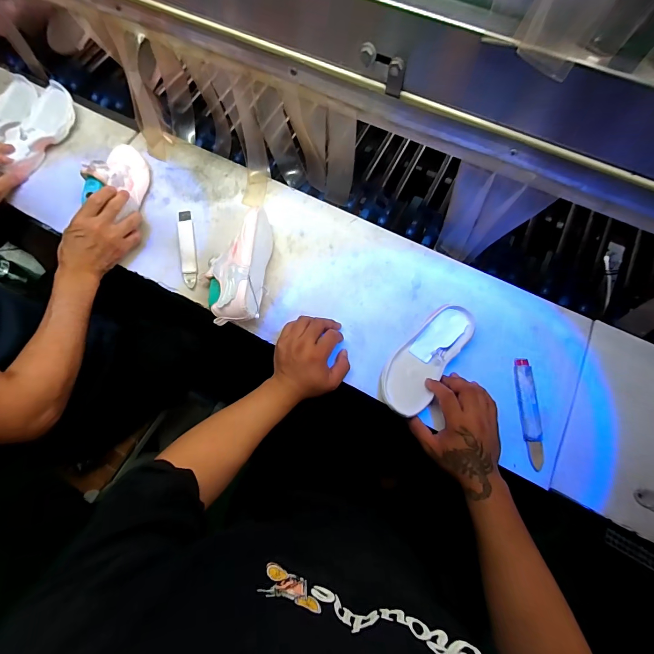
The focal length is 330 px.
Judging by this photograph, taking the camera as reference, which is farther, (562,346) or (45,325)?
(562,346)

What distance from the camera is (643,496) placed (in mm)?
475

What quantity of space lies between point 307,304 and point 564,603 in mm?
510

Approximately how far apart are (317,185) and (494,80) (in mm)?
437

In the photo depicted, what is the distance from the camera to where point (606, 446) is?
49.1 centimetres

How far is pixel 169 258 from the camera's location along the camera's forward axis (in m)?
0.61

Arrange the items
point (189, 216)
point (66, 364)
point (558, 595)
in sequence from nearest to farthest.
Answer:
1. point (558, 595)
2. point (66, 364)
3. point (189, 216)

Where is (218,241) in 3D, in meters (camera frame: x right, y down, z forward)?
(-0.207, -0.163, 0.629)

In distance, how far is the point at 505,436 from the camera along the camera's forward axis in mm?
506

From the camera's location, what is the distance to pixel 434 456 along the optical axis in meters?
0.47

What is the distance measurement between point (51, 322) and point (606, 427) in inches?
33.21

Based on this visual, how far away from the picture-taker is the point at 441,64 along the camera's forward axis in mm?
748

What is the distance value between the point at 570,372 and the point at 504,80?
0.60 m

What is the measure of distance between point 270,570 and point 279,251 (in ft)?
1.58

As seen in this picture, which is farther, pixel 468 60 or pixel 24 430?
pixel 468 60

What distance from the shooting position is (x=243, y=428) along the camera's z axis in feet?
1.51

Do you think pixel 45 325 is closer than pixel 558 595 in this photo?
No

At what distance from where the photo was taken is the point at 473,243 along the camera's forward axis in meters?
0.57

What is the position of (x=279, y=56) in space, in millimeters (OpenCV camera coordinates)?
(-64, -364, 445)

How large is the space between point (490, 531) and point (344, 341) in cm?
32.4

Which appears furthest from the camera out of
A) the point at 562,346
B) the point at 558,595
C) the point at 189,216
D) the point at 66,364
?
the point at 189,216

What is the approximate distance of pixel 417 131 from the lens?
43.2 cm

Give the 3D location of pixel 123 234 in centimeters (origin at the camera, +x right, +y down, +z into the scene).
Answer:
(-35.8, -16.3, 58.2)
